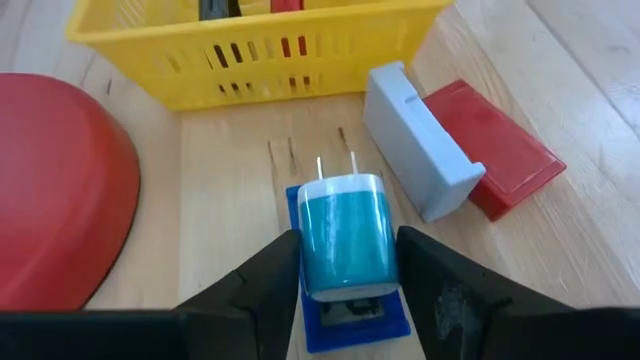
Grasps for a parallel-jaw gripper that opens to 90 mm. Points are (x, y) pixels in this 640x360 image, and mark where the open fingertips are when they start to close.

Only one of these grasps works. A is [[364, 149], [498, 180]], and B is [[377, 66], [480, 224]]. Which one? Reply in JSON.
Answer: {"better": "A", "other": "blocked"}

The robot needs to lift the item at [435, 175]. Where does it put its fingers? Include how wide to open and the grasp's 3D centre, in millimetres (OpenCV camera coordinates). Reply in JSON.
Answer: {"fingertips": [[373, 150], [448, 123]], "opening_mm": 36, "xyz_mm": [37, -19, 135]}

